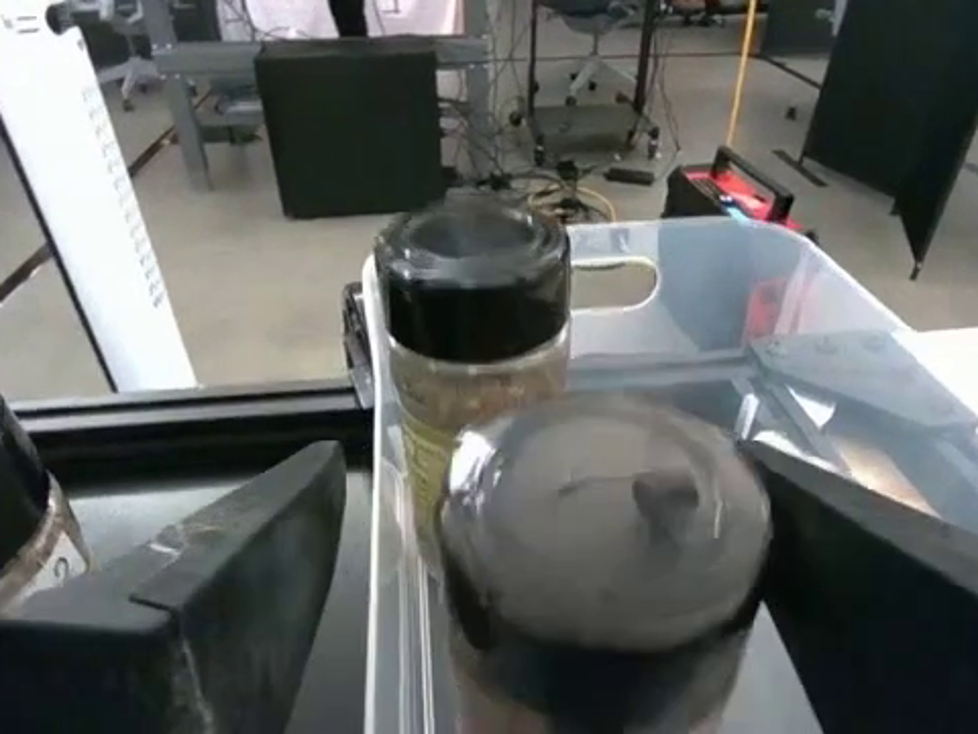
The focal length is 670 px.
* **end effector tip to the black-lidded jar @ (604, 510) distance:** 0.025 m.
